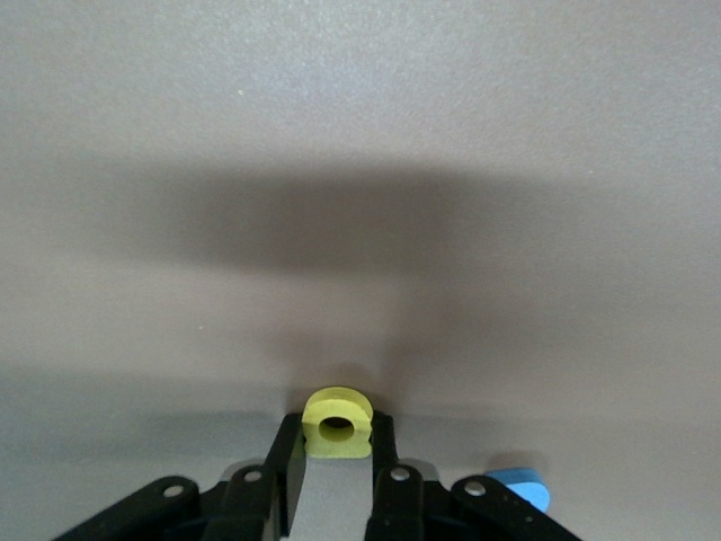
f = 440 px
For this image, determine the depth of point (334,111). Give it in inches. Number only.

4.7

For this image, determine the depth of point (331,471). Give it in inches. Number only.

6.4

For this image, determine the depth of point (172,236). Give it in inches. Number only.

5.2

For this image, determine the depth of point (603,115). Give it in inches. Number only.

4.8

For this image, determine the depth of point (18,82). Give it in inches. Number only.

4.6

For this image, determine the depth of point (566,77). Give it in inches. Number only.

4.7

